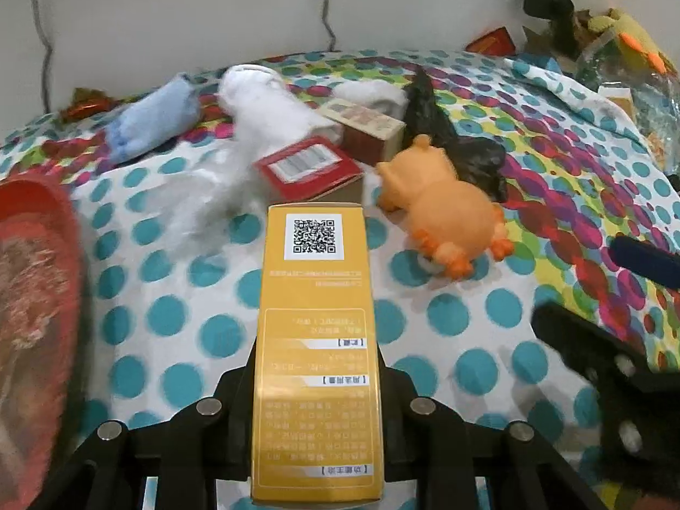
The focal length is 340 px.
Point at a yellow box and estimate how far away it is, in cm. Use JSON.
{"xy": [316, 431], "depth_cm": 7.0}
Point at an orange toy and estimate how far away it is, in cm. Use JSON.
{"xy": [452, 220], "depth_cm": 15.4}
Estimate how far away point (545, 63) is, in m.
0.345
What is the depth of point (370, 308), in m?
0.088
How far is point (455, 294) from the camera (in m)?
0.173
